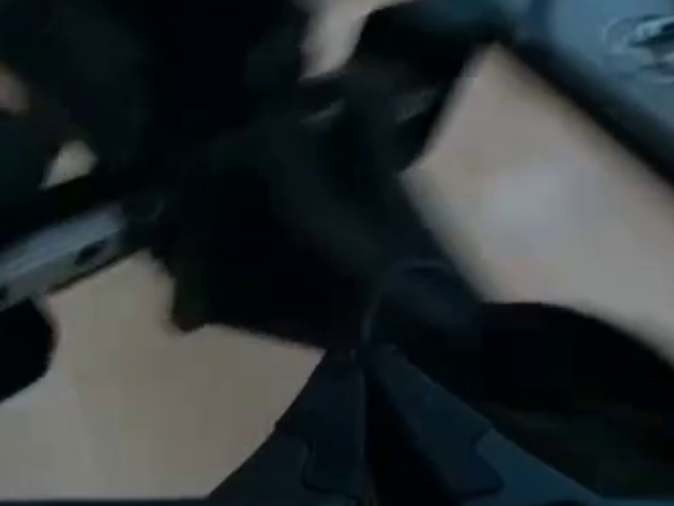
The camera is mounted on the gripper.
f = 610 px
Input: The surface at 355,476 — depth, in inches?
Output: 2.5
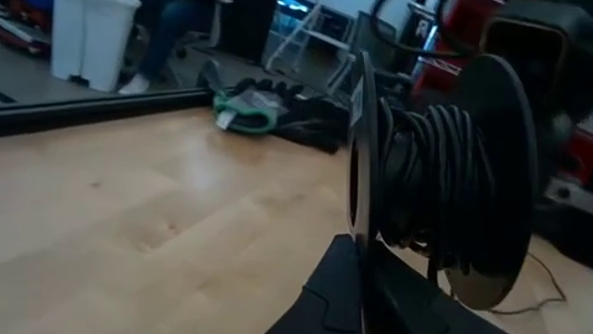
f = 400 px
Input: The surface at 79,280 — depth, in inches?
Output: 9.0
